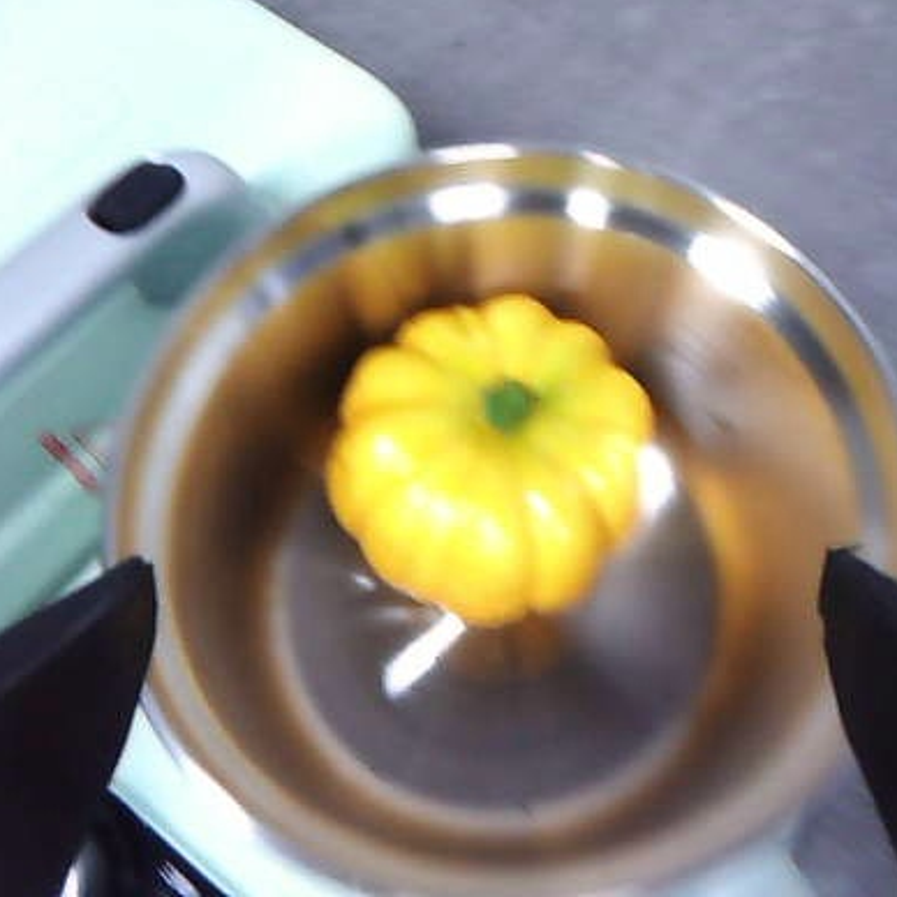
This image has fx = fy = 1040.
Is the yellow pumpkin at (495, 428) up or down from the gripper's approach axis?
down
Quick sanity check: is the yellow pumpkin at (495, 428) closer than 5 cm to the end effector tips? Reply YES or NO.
NO
